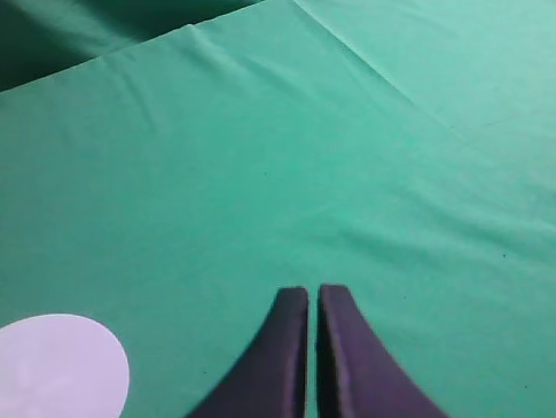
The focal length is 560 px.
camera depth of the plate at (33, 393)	37 centimetres.
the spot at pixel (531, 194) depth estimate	42 centimetres.
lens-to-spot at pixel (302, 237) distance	43 centimetres.
